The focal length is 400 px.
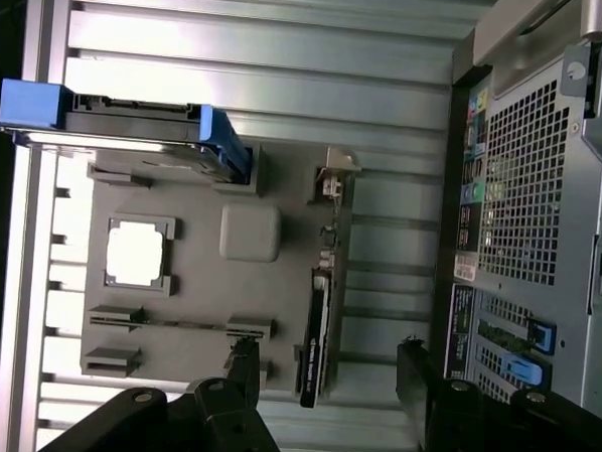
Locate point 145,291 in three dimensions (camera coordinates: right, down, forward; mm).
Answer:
(-126, 53, 320)

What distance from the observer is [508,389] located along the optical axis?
0.826 ft

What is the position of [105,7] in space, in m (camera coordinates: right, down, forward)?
(-0.168, -0.188, 0.344)

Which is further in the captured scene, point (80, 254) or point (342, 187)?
point (80, 254)

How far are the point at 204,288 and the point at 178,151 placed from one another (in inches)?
6.59

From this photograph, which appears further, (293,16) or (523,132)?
(293,16)

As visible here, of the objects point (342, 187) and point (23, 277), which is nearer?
point (342, 187)

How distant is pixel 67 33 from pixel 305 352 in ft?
1.088

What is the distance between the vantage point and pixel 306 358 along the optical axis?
10.28 inches

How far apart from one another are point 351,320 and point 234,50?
0.252 m

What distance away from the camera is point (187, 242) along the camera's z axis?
333mm

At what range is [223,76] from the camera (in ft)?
1.121

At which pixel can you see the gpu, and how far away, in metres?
[317, 321], 0.258 metres

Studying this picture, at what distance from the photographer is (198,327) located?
1.022 ft

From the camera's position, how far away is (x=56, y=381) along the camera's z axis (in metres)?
0.341

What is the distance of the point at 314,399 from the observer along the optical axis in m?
0.262

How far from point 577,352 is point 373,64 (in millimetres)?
264

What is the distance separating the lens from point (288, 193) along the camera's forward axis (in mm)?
335
